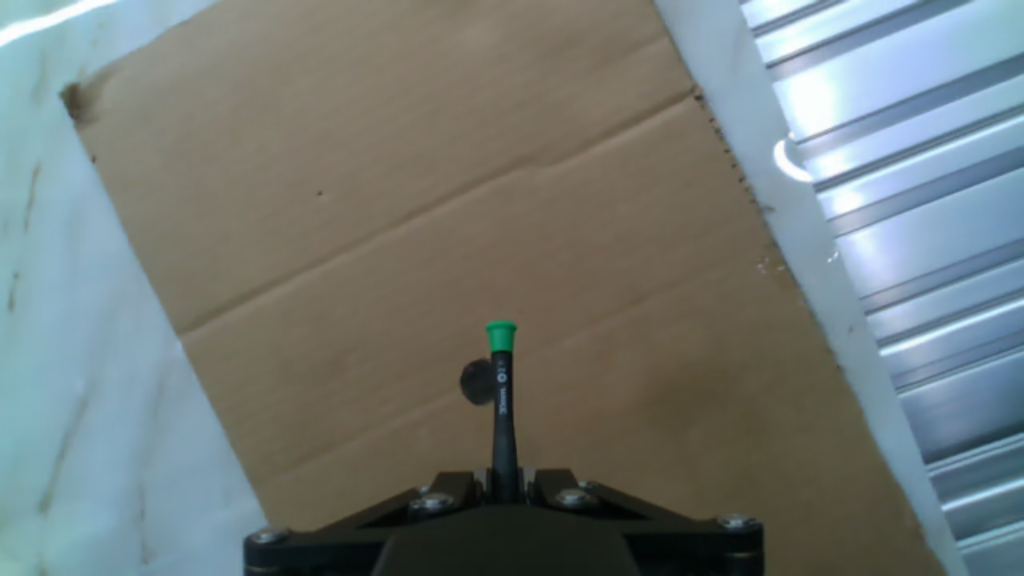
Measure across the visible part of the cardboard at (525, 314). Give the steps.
Physical size ~ 28.7 cm
Edge pixels: (241, 457), (752, 201)
Size in pixels = sqrt((752 - 241)**2 + (457 - 201)**2) = 572 px
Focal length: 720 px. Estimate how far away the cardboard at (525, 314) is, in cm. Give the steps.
Depth = focal length * physical size / size in pixels = 720 * 28.7 / 572 = 36.1 cm
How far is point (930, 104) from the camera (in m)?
0.339
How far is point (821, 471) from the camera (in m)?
0.343
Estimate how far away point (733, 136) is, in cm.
34.6
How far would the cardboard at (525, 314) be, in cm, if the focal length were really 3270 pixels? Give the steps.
Depth = focal length * physical size / size in pixels = 3270 * 28.7 / 572 = 164.1 cm
